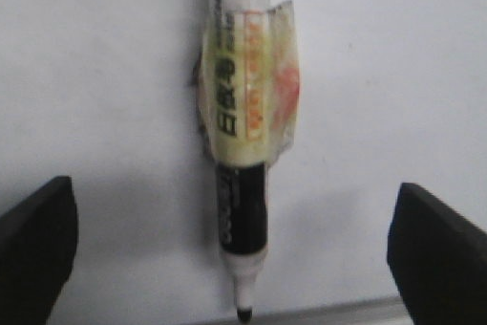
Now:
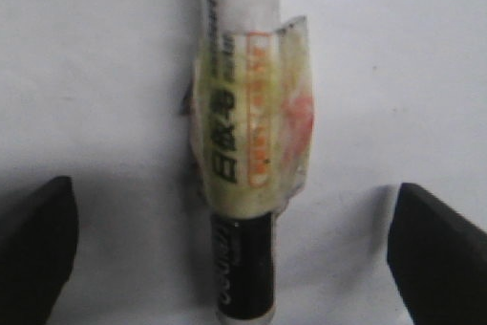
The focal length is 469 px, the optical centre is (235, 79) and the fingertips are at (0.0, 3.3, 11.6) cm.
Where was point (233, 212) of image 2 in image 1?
[234, 161]
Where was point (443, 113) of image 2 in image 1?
[408, 84]
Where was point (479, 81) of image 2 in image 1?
[438, 57]
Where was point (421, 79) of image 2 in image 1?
[389, 56]
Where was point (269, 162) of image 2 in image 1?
[262, 118]
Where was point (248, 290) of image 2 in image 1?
[246, 228]
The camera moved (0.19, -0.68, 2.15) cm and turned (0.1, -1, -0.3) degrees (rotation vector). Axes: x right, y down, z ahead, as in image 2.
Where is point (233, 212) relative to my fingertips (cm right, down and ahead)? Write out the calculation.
Match in image 1: (234, 161)
Lens distortion: small
With the camera's turn undone = (234, 161) rotated by (-0.1, 1, 0.3) degrees = (242, 162)
Shift in y = 162 - 212 = -50 px
Pixels from centre = 162 - 79 = 83 px
Depth = (focal length * move down - pixels from centre * move ahead) / shift = (469 * (-0.68) - 83 * 2.15) / (-50) = (-318.92 - 178.45) / (-50) = -497.37 / (-50) = 9.9 cm
Right of the camera = (x - centre x) * depth / focal length = (233 - 235) * 9.9 / 469 = 0.0 cm
Down from the camera = (y - centre y) * depth / focal length = (212 - 79) * 9.9 / 469 = 2.8 cm
From the fingertips = (right, down, depth) - fingertips = (0.0, 2.8, 9.9) - (0.0, 3.3, 11.6) = (0.0, -0.5, -1.7) cm
Between the fingers? maybe
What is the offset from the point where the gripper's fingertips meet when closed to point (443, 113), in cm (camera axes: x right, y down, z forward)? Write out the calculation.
Match in image 1: (408, 84)
Lens distortion: small
With the camera's turn undone = (408, 84) rotated by (-0.1, 1, 0.3) degrees = (417, 86)
Shift in y = 86 - 113 = -27 px
Pixels from centre = 86 - 79 = 7 px
Depth = (focal length * move down - pixels from centre * move ahead) / shift = (469 * (-0.68) - 7 * 2.15) / (-27) = (-318.92 - 15.05) / (-27) = -333.97 / (-27) = 12.4 cm
Right of the camera = (x - centre x) * depth / focal length = (443 - 235) * 12.4 / 469 = 5.5 cm
Down from the camera = (y - centre y) * depth / focal length = (113 - 79) * 12.4 / 469 = 0.9 cm
From the fingertips = (right, down, depth) - fingertips = (5.5, 0.9, 12.4) - (0.0, 3.3, 11.6) = (5.5, -2.4, 0.8) cm
Between the fingers? no
